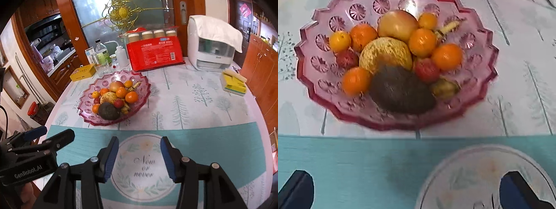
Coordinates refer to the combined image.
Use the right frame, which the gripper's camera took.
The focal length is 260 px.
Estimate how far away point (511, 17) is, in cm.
49.4
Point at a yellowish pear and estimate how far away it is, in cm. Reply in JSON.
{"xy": [390, 55], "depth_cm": 33.3}
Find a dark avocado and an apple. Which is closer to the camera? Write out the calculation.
Dark avocado: at (401, 91), depth ≈ 29.2 cm
Apple: at (397, 25), depth ≈ 35.9 cm
Comparison: 29.2 < 35.9
Closer to the camera: dark avocado
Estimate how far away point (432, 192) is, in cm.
30.4
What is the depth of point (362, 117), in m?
0.281
